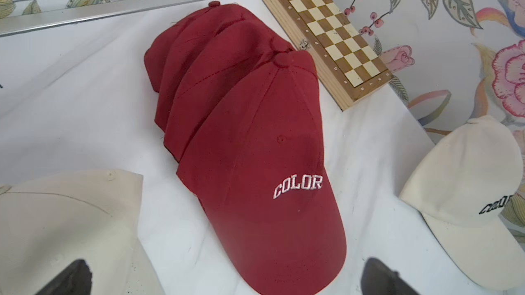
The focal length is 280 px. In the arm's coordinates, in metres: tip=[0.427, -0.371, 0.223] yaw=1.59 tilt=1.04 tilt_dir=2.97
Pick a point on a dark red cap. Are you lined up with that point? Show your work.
Dark red cap: pixel (167, 64)
Where the gripper would land if lowered straight down: (159, 288)
Offset right in the picture ≈ -0.024 m (as if seen from straight overhead; perspective puts the point's pixel right of the landing spot)
Offset up in the picture ≈ 0.195 m
Picture right, in the arm's axes = (cos(yaw), sin(yaw)) = (cos(1.59), sin(1.59)) = (-0.019, 1.000)
Picture up, in the arm's axes = (-sin(yaw), cos(yaw)) = (-1.000, -0.019)
Move = offset right × picture right + offset up × picture up = -0.024 × (-0.019, 1.000) + 0.195 × (-1.000, -0.019) = (-0.195, -0.028) m
New position = tip + move = (0.427, -0.371) + (-0.195, -0.028) = (0.232, -0.399) m
Length of the move = √((-0.195)² + (-0.028)²) = 0.197 m
Lined up (within 0.02 m)? 0.197 ≥ 0.02, so no
